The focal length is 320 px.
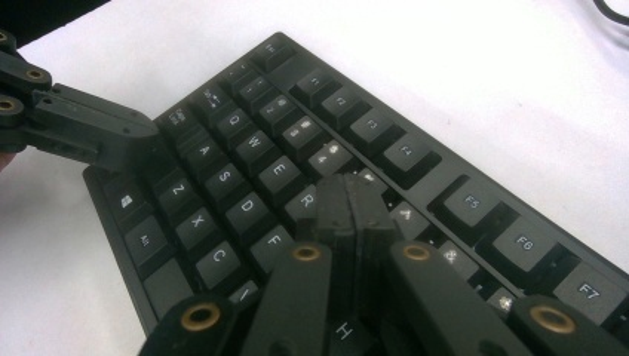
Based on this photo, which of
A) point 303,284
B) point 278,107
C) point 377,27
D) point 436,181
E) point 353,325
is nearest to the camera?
point 303,284

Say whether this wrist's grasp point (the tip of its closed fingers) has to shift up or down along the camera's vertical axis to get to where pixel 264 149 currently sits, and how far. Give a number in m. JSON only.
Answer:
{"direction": "up", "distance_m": 0.021}

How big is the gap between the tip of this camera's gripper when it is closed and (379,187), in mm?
16

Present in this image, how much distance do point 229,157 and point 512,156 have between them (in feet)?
0.39

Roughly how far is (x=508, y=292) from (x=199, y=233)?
0.346 ft

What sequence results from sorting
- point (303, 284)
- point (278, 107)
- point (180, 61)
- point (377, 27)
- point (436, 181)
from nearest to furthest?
point (303, 284), point (436, 181), point (278, 107), point (377, 27), point (180, 61)

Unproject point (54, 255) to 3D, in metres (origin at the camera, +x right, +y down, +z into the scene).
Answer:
(-0.124, 0.037, 0.153)

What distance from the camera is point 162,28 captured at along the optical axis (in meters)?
0.23

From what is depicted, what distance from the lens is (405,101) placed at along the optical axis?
0.16 meters

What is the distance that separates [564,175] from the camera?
124 mm

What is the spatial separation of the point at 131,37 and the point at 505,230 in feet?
0.86

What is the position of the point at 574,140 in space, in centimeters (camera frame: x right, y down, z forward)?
(10.7, -1.6, 13.0)

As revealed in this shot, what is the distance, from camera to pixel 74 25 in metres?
0.26

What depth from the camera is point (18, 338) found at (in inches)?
5.34

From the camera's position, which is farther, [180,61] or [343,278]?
[180,61]

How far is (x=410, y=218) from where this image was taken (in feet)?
0.35

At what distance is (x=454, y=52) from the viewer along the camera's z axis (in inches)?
6.54

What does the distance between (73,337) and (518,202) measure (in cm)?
17.7

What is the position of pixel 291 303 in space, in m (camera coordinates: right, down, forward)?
(-0.004, 0.021, 0.055)

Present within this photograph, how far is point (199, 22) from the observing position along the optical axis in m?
0.23

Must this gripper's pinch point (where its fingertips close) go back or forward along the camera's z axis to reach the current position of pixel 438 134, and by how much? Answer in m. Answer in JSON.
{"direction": "forward", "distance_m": 0.031}

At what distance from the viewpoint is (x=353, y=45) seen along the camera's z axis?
0.18 m

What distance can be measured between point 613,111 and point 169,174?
0.19m

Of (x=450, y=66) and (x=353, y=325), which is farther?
(x=450, y=66)

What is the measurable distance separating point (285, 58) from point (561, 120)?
129 mm

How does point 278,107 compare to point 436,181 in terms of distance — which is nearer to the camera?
point 436,181

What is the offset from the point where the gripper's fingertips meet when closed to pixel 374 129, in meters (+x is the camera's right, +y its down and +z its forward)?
(0.015, -0.028, 0.016)
